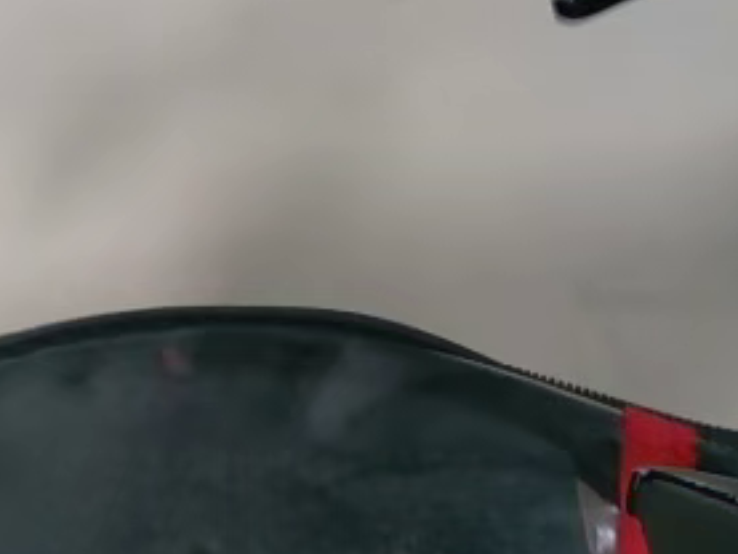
- quick q: the surface at (329, 182) under 11 cm from the cam?
(a) No
(b) Yes
- a
- What distance separates the surface at (387, 470) from the camera?
(a) 19.4 cm
(b) 12.3 cm
(c) 7.8 cm
(d) 30.6 cm
- a
- What depth would a depth sensor at the camera report for the surface at (424, 494)?
(a) 41.8 cm
(b) 19.0 cm
- b
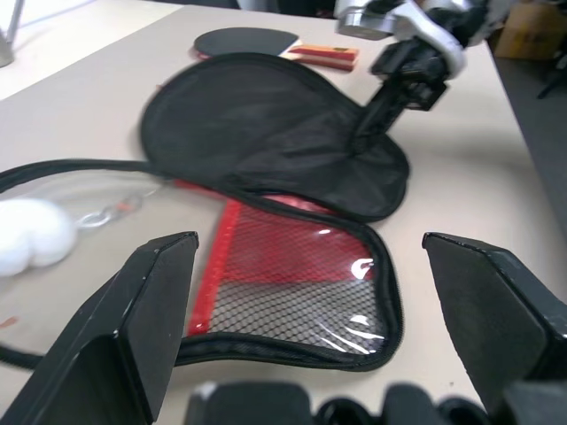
- quick q: the surface at (283, 151) under 80 cm from the cam?
(a) Yes
(b) No
- a
- What distance separates the surface at (473, 361) from the camera?
(a) 2.1 cm
(b) 4.1 cm
(c) 1.1 cm
(d) 7.8 cm
- d
- What depth would a depth sensor at the camera report for the surface at (448, 41)?
(a) 26.6 cm
(b) 12.5 cm
(c) 56.4 cm
(d) 5.9 cm
- a
